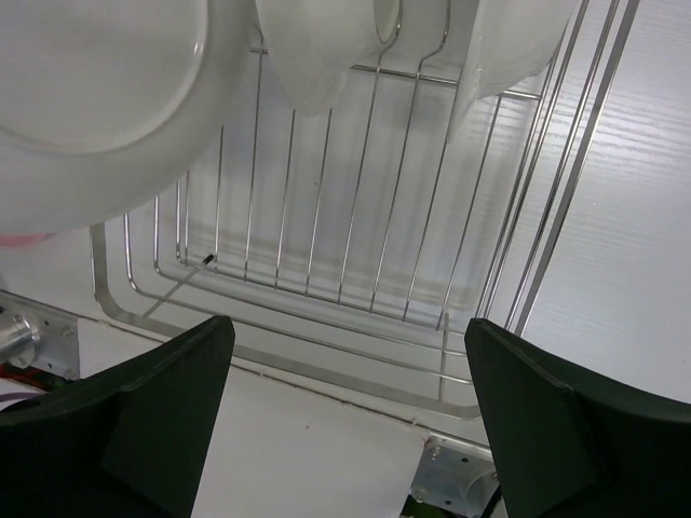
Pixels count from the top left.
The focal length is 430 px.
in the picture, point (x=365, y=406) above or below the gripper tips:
below
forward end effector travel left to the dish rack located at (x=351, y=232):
0.184m
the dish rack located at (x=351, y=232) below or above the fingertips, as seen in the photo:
above
